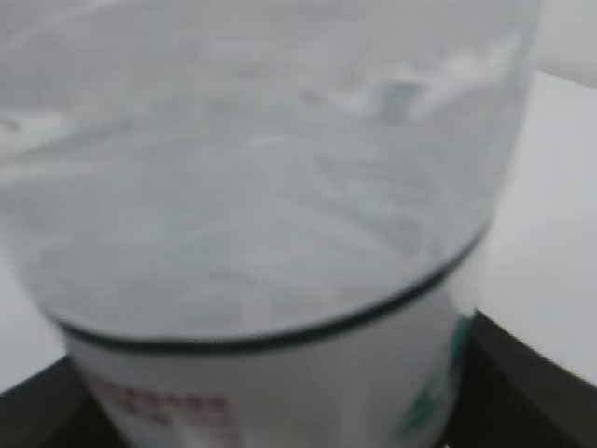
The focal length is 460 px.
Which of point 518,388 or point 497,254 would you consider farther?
point 497,254

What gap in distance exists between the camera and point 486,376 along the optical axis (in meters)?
0.077

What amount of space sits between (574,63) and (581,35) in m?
0.022

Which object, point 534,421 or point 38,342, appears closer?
point 534,421

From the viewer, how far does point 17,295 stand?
233mm

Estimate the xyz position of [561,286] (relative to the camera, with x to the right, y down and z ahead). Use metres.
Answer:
(0.114, 0.034, 0.202)

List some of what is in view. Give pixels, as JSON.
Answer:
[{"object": "bottle", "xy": [281, 187]}]

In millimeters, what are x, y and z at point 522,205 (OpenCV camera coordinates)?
(120, -1, 249)

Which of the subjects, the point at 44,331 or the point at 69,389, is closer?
the point at 69,389

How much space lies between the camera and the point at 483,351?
79 mm

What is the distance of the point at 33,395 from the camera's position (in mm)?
67

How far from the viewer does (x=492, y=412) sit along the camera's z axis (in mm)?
75

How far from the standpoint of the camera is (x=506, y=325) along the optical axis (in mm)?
188

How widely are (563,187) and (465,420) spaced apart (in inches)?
8.54

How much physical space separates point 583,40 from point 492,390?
36.6 cm

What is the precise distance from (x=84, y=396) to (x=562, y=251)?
0.217 m

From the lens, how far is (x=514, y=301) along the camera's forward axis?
198 mm

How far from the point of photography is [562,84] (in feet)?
1.185
